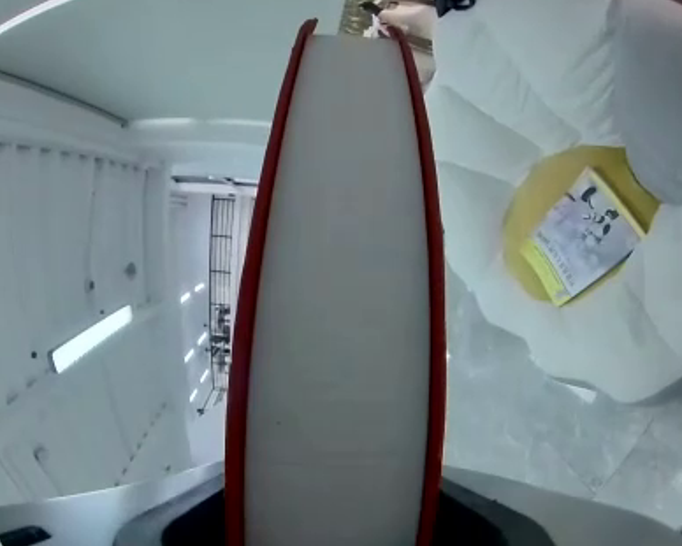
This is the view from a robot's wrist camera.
How far is the point at column 125, row 186 from where the picture was taken?
[A] 4.0 ft
[B] 8.6 ft
Answer: [B]
Need to know if the point at column 174, row 311 is further from the camera than the point at column 315, row 167.
[A] No
[B] Yes
Answer: [B]
How far is the point at column 206, row 306 from where the picture was taken?
[A] 83.2 ft
[B] 47.9 ft
[C] 15.9 ft
[D] 27.5 ft
Answer: [C]
What depth does the camera see the point at column 225, row 134 at?
[A] 4.3 ft
[B] 2.5 ft
[C] 7.5 ft
[D] 13.1 ft
Answer: [C]
Give me the depth of the point at column 280, row 488.
Answer: 0.2 ft
